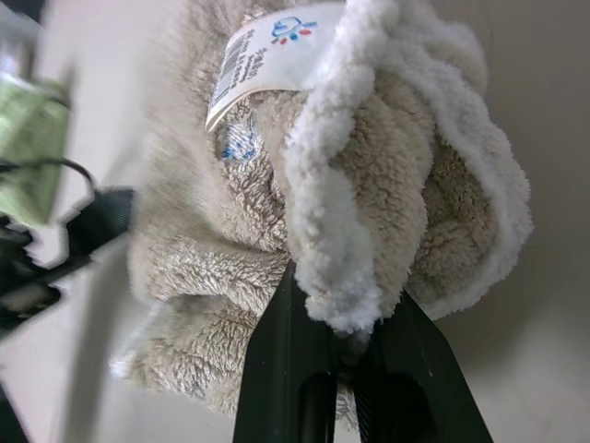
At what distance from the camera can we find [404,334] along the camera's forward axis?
62mm

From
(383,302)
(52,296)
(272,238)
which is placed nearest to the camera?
(383,302)

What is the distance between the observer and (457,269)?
7.8 centimetres

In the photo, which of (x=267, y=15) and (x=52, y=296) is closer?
(x=267, y=15)

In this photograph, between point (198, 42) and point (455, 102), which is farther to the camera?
point (198, 42)

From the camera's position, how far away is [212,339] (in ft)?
0.324

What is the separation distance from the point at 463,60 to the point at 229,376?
9.3 centimetres

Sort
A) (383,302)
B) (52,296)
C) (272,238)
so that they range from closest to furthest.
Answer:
(383,302)
(272,238)
(52,296)

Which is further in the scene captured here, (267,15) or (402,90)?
(267,15)

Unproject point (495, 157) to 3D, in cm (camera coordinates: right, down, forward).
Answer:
(4.3, -1.3, 7.5)

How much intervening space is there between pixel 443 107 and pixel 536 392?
0.075m

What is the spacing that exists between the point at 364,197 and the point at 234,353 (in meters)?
0.055

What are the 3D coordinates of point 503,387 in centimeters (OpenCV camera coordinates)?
(5.6, 4.3, 9.4)

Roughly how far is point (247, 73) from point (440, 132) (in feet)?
0.167

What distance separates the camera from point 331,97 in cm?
6.6

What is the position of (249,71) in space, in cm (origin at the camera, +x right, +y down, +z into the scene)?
(-1.1, -3.9, 9.4)

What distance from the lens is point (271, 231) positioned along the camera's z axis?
3.67 inches

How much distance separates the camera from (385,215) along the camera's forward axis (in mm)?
68

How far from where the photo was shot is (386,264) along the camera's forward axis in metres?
0.066

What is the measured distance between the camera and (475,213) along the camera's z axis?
76mm

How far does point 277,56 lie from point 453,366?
3.08 inches

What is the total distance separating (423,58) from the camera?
75mm
